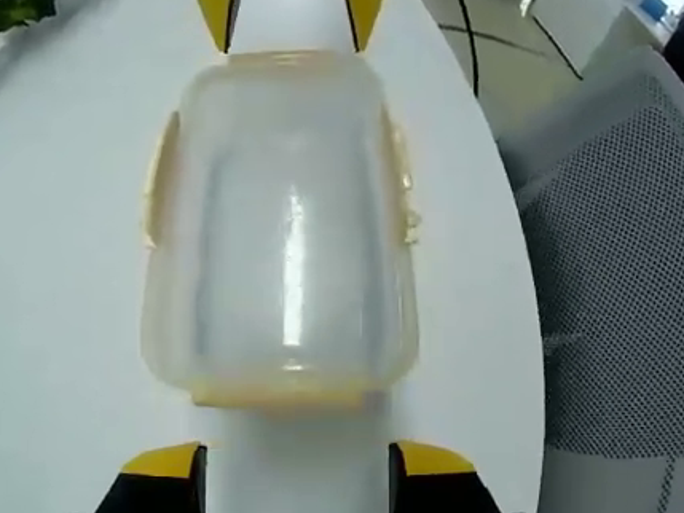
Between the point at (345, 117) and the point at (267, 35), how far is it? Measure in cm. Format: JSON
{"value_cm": 14.0}

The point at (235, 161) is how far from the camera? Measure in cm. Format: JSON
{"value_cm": 22.4}

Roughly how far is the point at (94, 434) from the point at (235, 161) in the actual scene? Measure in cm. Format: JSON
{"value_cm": 21.2}

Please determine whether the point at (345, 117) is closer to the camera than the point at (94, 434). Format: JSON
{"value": false}

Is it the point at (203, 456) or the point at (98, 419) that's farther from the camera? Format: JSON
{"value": "point at (98, 419)"}

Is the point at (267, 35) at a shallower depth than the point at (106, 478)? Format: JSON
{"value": false}

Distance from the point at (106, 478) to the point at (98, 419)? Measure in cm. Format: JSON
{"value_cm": 4.2}

